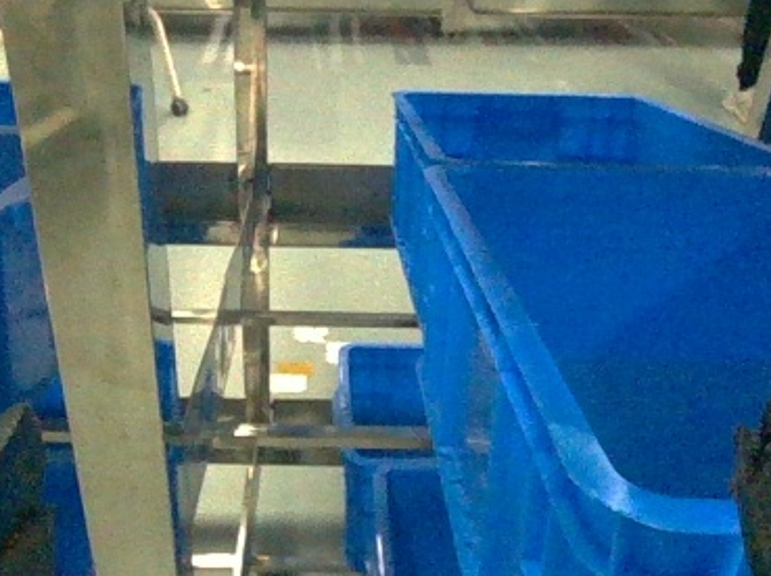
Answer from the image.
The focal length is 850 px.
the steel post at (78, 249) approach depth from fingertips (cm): 18.1
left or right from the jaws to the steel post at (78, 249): left
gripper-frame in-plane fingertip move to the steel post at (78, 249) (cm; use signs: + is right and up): [-9.4, -8.1]
